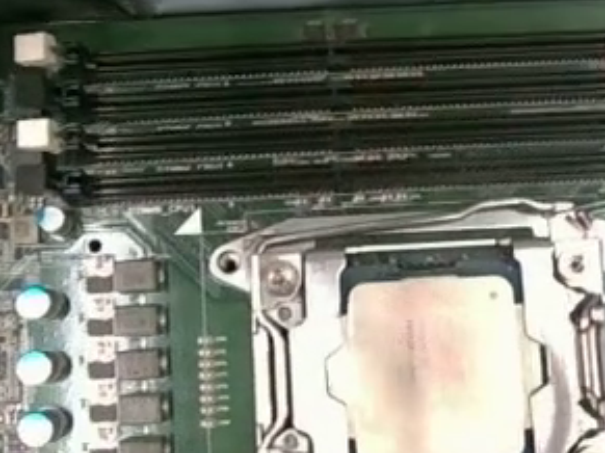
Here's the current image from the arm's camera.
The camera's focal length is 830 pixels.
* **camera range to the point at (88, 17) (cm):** 20.9
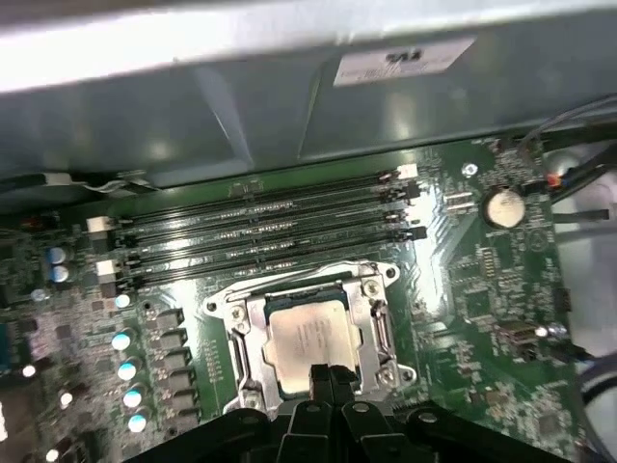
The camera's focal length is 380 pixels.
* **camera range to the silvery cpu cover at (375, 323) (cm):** 19.6
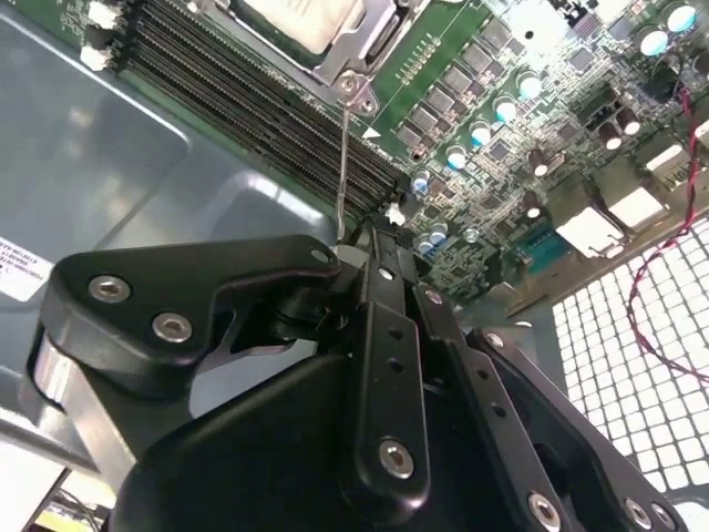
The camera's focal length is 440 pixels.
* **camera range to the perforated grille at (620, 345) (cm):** 15.9
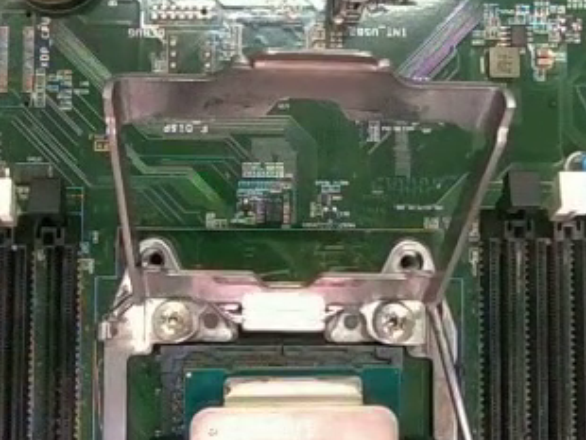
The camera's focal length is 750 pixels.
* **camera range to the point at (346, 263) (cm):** 16.6
